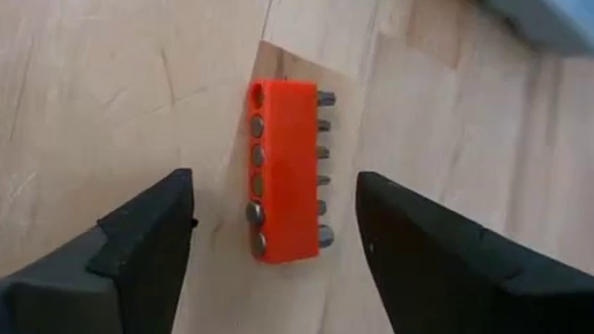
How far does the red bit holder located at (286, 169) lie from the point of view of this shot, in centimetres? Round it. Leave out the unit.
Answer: 11
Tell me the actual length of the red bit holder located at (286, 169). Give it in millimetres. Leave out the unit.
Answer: 47
